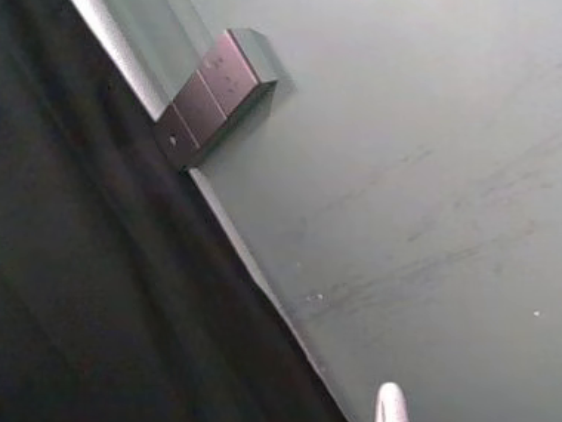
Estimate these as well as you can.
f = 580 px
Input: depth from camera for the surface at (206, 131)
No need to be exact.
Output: Approximately 36 inches
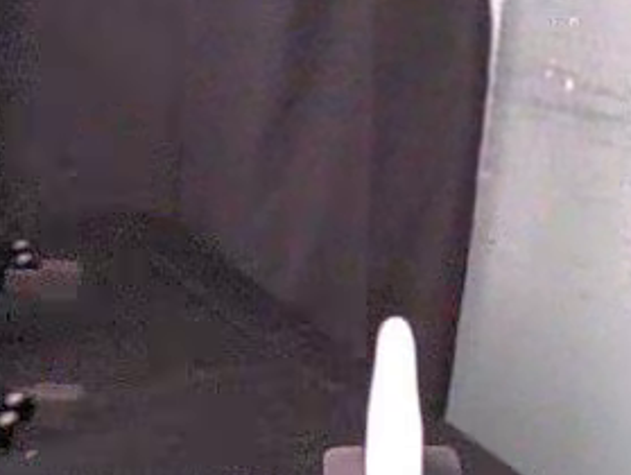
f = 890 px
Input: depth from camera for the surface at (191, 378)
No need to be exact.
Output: Approximately 24 inches
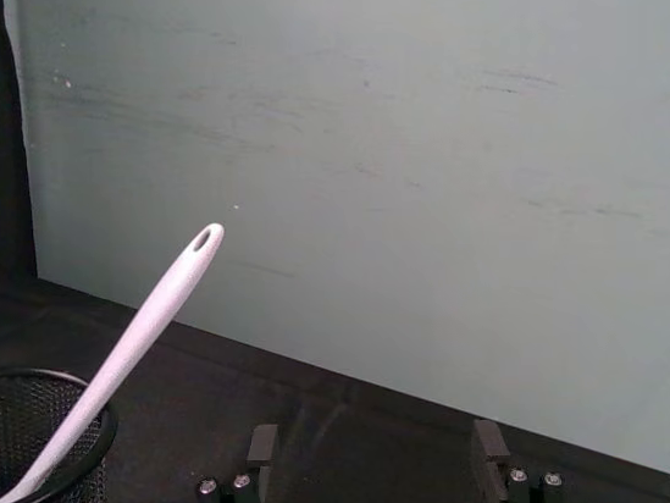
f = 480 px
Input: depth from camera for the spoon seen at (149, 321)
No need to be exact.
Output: Approximately 7 inches
